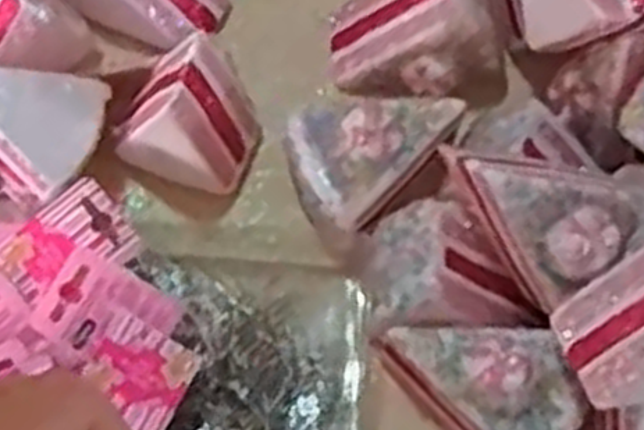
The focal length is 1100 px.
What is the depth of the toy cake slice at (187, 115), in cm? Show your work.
Opposite edges: (215, 38), (132, 168)
Actual span: about 7.9 cm
Span in pixels = sqrt((215 - 132)^2 + (168 - 38)^2) = 154 px
Distance = focal length * actual span / span in pixels = 1100 * 7.9 / 154 = 56.4 cm
